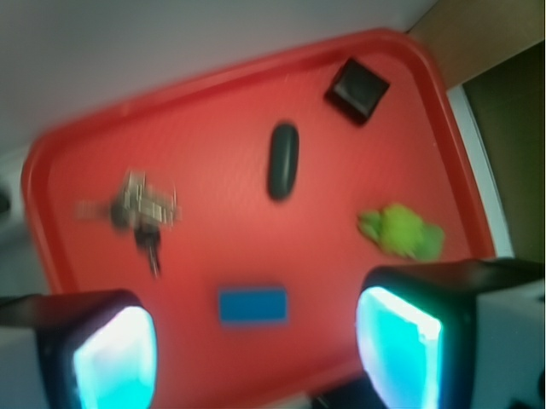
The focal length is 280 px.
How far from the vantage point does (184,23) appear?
0.615 feet

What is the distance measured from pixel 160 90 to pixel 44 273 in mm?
190

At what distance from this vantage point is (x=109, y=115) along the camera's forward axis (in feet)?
0.781

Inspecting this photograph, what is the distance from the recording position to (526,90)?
0.710 feet

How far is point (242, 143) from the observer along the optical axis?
25.8 cm

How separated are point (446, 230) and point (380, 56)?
0.607 ft

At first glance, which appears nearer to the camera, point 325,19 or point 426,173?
point 325,19

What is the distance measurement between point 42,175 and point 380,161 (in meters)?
0.313

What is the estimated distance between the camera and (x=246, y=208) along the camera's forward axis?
0.257 m

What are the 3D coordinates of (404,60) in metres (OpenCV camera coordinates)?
(0.144, -0.147, 0.268)

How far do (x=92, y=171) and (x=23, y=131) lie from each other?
2.61 inches

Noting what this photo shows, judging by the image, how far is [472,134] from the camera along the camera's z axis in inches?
11.20

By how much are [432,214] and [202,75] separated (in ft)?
0.835

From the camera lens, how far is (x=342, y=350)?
26.4 centimetres

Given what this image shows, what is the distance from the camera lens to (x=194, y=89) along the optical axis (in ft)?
0.799

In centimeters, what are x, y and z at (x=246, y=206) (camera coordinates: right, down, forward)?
(-1.2, -0.2, 25.7)

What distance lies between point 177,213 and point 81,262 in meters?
0.097

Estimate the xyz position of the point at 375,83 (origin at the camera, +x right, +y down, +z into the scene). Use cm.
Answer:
(10.3, -11.1, 24.3)

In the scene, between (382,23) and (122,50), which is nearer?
(122,50)

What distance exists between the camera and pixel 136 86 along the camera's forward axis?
232 mm

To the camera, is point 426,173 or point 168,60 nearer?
point 168,60
